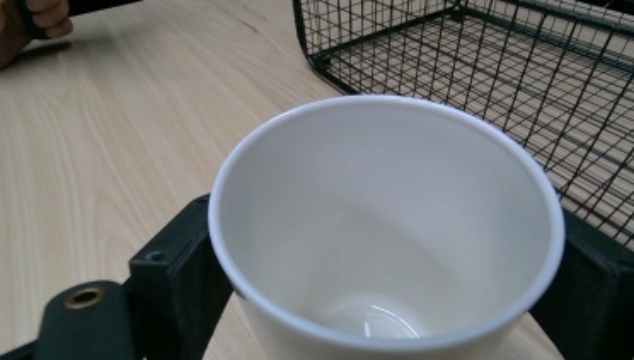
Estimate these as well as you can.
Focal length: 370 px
Is pixel <77, 180> more remote from the camera than pixel <239, 193>?
Answer: yes
Is pixel <542, 11> more remote from the camera than pixel <488, 200>?
Answer: yes
Is pixel <406, 137> more remote from the camera than pixel <70, 238>?
Answer: no
Straight-line distance, pixel <70, 238> to pixel <239, 193>?
Answer: 18.0 centimeters
What's the distance to pixel <508, 154> from the camera position?
Answer: 7.4 centimeters
